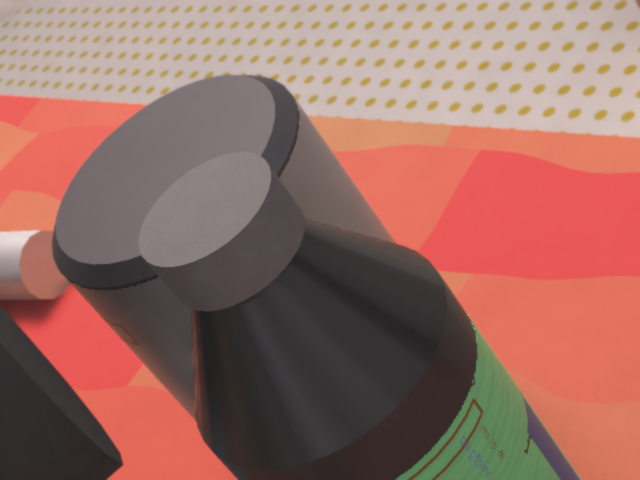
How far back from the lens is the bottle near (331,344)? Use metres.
0.29 metres

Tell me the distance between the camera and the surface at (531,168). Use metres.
0.48 metres

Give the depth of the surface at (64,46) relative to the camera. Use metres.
2.59 metres

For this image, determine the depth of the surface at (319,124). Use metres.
0.57 metres

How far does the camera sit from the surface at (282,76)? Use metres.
2.13 metres

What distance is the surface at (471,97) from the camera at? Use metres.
1.85 metres

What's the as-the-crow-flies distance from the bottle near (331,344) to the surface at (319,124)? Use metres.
0.29 metres

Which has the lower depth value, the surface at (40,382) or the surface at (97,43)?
the surface at (40,382)

